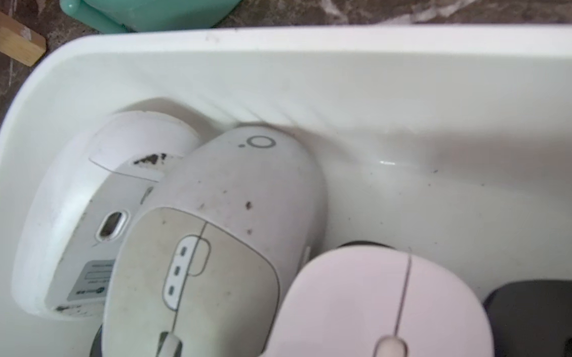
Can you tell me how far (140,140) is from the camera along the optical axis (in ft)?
0.468

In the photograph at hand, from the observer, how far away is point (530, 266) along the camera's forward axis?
0.347 feet

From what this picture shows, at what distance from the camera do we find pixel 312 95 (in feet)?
0.358

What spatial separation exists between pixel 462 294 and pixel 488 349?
1.4 centimetres

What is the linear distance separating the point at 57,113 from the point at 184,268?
0.282 feet

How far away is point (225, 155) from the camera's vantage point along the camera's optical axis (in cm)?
12.4

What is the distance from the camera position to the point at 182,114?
15.6 centimetres

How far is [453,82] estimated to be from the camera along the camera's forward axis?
0.078 metres

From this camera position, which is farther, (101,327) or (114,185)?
(101,327)

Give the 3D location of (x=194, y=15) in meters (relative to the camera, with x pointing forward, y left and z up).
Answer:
(0.189, 0.044, 0.076)

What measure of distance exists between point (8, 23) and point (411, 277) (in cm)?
30.0

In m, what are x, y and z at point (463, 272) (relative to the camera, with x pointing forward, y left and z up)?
(0.116, -0.066, -0.033)

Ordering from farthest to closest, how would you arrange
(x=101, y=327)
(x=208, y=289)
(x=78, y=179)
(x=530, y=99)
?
(x=101, y=327) > (x=78, y=179) > (x=208, y=289) > (x=530, y=99)

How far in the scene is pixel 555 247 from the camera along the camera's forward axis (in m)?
0.103

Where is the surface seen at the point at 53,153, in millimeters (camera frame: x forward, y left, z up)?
(158, 94, 9)

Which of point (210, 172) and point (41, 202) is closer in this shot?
point (210, 172)

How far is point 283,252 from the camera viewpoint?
0.110 metres

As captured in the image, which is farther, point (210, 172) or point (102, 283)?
point (102, 283)

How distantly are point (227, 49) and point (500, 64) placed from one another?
0.069 m

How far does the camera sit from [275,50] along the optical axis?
0.093 m

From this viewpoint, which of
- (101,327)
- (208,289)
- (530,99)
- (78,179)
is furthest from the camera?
(101,327)

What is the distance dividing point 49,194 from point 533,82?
16.4 centimetres

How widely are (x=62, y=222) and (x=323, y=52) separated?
4.60 inches
